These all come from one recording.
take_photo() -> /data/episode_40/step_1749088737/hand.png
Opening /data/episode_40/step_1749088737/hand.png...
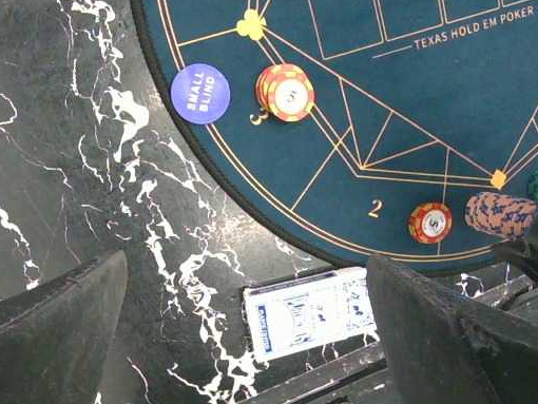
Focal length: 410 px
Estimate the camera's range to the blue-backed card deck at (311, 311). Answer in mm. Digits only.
381
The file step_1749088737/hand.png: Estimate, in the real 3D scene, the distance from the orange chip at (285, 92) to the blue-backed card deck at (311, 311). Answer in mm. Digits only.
197
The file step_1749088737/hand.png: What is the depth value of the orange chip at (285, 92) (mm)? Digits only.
340
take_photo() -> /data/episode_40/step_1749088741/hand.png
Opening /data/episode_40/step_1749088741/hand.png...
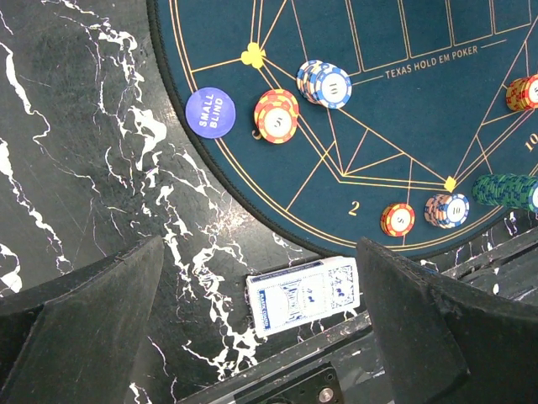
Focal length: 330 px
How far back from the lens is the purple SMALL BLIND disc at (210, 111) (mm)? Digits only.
315
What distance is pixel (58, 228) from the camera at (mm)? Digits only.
303
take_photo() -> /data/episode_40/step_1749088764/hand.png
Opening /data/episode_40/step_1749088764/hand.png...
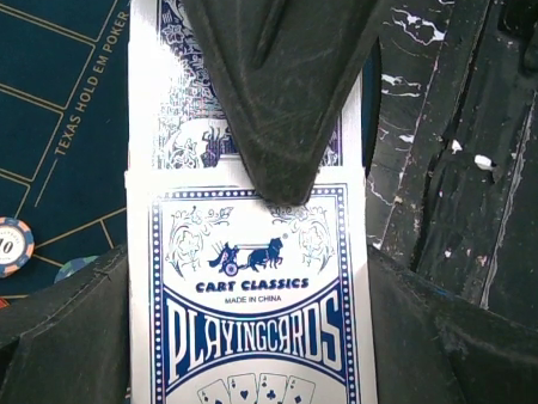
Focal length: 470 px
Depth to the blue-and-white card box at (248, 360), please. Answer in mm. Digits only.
121
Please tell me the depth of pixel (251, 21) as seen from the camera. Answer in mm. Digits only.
111
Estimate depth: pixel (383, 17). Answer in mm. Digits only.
109
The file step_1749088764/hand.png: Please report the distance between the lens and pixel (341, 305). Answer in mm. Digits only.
126
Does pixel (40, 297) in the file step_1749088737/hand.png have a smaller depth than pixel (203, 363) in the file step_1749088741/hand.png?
Yep.
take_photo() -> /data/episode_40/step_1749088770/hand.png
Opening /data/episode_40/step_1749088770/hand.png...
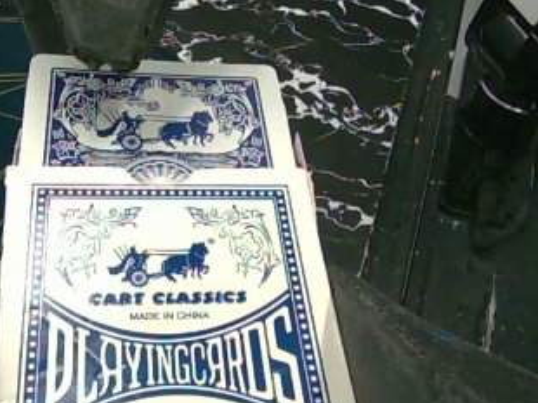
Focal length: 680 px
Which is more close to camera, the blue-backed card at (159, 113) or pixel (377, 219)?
blue-backed card at (159, 113)
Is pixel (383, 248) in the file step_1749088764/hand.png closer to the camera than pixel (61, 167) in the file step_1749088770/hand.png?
Nope.
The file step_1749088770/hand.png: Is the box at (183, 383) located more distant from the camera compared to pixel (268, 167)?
Nope.
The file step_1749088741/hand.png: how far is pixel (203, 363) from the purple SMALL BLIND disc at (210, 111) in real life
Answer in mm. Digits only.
274
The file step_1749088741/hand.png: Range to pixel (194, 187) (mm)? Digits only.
332
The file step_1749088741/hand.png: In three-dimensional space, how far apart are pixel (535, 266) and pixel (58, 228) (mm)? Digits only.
651
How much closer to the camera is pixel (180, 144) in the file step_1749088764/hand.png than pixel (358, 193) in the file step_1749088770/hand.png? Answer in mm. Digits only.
463
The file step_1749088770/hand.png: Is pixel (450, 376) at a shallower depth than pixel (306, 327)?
Yep.
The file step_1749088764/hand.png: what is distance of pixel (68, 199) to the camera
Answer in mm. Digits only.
362
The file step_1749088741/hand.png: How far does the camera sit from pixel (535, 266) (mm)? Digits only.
505
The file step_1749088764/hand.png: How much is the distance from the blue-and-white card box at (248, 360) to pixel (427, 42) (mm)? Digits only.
395
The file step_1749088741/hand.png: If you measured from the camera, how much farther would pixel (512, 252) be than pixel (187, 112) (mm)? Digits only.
178
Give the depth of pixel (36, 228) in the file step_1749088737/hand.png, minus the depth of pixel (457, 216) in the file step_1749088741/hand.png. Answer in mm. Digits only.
-71
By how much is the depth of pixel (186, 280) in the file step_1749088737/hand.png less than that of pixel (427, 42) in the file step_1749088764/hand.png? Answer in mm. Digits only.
68
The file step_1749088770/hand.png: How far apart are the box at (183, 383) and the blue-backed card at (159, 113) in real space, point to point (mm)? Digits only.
70
